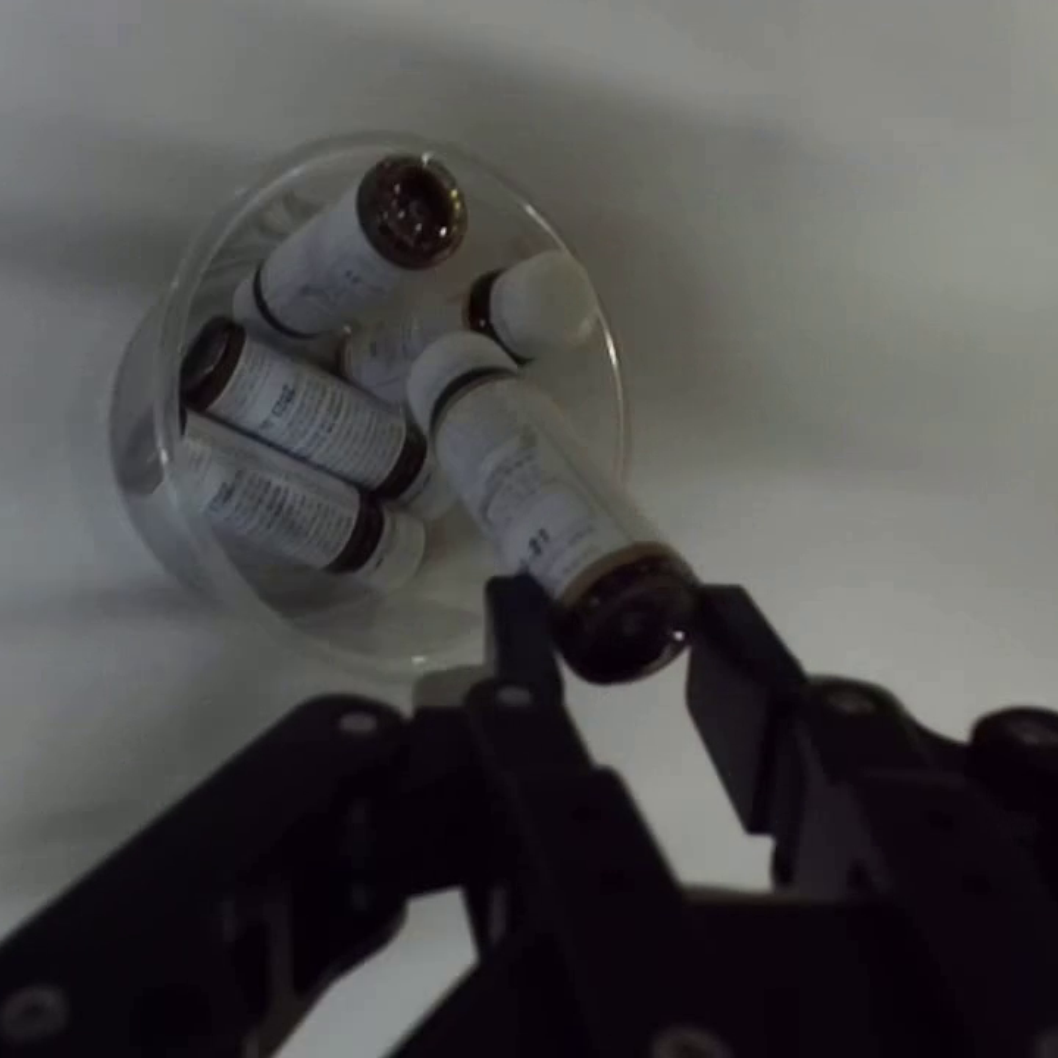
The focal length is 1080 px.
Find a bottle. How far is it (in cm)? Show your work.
Pixel: (563, 526)
Endpoints: (491, 542), (598, 470)
Span in the image = sqrt((598 - 491)^2 + (542 - 470)^2) = 129 px
Physical span: about 2.2 cm
Distance from the camera = focal length * physical span / span in the image = 1080 * 2.2 / 129 = 18.4 cm
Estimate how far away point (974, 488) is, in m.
0.470
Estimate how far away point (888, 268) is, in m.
0.439
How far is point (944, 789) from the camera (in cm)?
10.3
